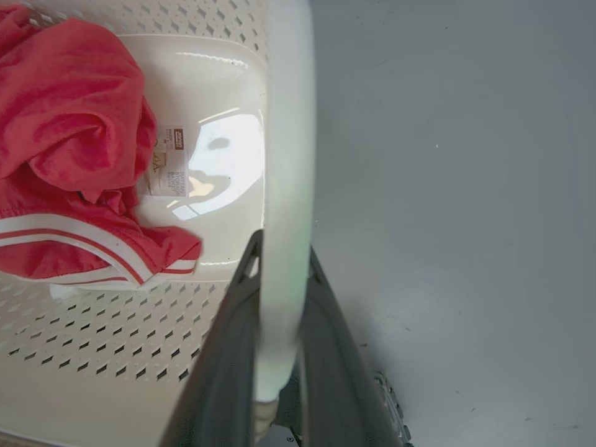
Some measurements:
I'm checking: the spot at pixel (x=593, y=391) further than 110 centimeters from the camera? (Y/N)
N
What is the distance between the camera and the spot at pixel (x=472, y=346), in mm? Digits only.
483
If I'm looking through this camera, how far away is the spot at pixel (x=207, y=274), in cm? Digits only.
25.3
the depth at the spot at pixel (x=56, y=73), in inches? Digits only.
6.5
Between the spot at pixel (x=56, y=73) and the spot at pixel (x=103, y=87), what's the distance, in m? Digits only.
0.026
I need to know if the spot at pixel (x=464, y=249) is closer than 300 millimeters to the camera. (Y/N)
N
